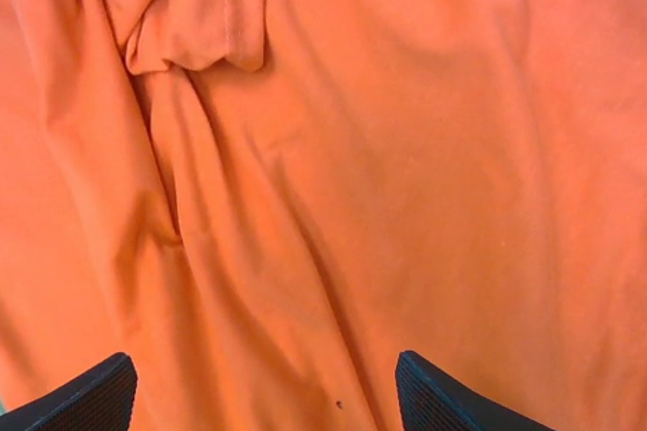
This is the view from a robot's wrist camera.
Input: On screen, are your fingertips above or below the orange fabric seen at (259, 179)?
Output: Below.
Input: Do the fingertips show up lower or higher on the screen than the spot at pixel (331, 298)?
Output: Lower.
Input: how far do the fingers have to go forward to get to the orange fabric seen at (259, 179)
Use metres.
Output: 0.118 m.
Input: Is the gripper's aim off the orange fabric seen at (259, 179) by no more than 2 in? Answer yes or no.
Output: yes
